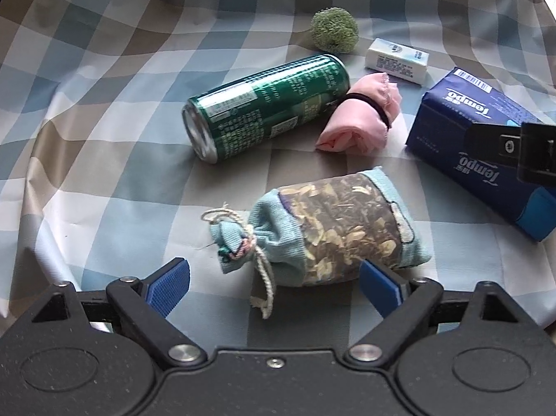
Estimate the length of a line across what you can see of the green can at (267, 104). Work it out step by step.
Actual size ≈ 5.3 cm
Opposite edges: (255, 73), (279, 134)
Size in pixels = sqrt((279 - 255)^2 + (134 - 73)^2) = 66 px
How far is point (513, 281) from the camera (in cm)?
17.8
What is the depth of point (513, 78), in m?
0.368
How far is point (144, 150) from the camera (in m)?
0.254
